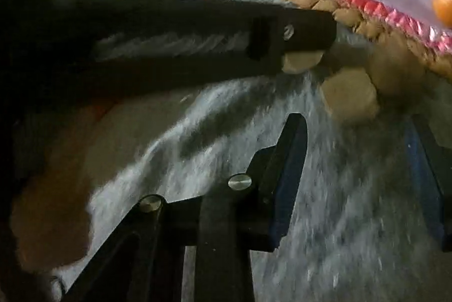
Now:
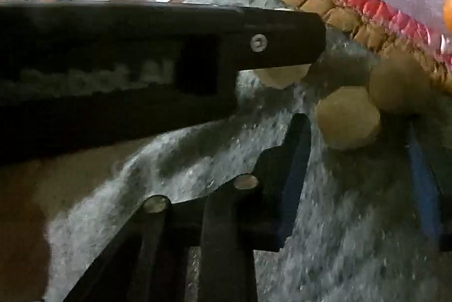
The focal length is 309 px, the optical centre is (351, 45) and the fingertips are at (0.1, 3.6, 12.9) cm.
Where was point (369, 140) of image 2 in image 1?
[368, 117]
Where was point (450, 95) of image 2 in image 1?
[437, 74]
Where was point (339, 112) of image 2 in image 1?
[342, 89]
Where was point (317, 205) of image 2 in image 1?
[322, 174]
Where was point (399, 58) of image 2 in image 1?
[394, 48]
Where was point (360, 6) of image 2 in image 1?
[361, 6]
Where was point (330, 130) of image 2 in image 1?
[334, 105]
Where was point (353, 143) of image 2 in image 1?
[354, 118]
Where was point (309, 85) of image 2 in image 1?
[316, 73]
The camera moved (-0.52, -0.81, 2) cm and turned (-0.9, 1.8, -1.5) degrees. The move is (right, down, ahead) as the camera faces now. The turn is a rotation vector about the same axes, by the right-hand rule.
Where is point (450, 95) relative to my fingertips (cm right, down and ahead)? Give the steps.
Same point in image 1: (437, 74)
Lens distortion: small
Without the rotation = (437, 74) rotated by (0.9, -1.8, 1.5) degrees = (426, 71)
Disparity in x = 426 - 450 = -24 px
Pixels from centre = 426 - 351 = 75 px
Depth = (focal length * move right - pixels from centre * move ahead) / disparity = (309 * (-0.52) - 75 * 2) / (-24) = (-160.68 - 150) / (-24) = -310.68 / (-24) = 12.9 cm
Right of the camera ~ 4.4 cm
Down from the camera ~ 2.2 cm
From the fingertips = (right, down, depth) - fingertips = (4.4, 2.2, 12.9) - (0.1, 3.6, 12.9) = (4.3, -1.4, 0.0) cm
Would the fingertips close on that exact spot? maybe
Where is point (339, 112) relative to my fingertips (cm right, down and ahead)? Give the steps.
Same point in image 1: (342, 89)
Lens distortion: small
Without the rotation = (342, 89) rotated by (0.9, -1.8, 1.5) degrees = (331, 84)
Disparity in y = 84 - 112 = -28 px
Pixels from centre = 84 - 45 = 39 px
Depth = (focal length * move down - pixels from centre * move ahead) / disparity = (309 * (-0.81) - 39 * 2) / (-28) = (-250.29 - 78) / (-28) = -328.29 / (-28) = 11.7 cm
Right of the camera = (x - centre x) * depth / focal length = (339 - 351) * 11.7 / 309 = -0.5 cm
Down from the camera = (y - centre y) * depth / focal length = (112 - 45) * 11.7 / 309 = 2.5 cm
From the fingertips = (right, down, depth) - fingertips = (-0.5, 2.5, 11.7) - (0.1, 3.6, 12.9) = (-0.6, -1.1, -1.2) cm
Would the fingertips close on that exact spot? maybe
